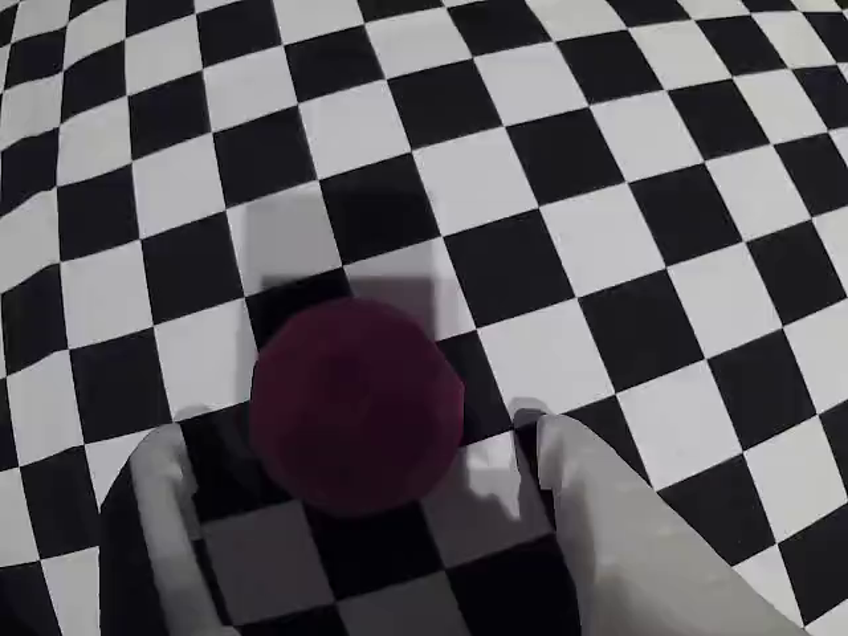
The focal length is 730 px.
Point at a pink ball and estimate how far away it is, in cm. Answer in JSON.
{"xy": [358, 398], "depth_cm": 9.9}
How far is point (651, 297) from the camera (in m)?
0.140
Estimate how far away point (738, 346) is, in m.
0.138
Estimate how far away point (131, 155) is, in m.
0.145
